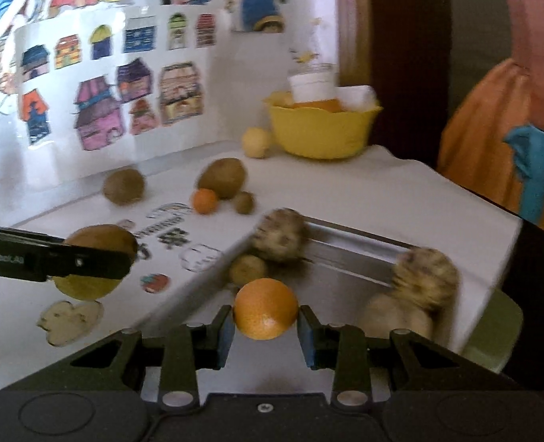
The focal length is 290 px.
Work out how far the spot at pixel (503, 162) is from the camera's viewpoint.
~52.3 cm

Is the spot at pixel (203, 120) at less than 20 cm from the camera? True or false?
false

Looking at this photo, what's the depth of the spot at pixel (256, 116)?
~57.1 cm

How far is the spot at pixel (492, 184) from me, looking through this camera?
~56.8 cm

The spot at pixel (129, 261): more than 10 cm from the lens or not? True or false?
true

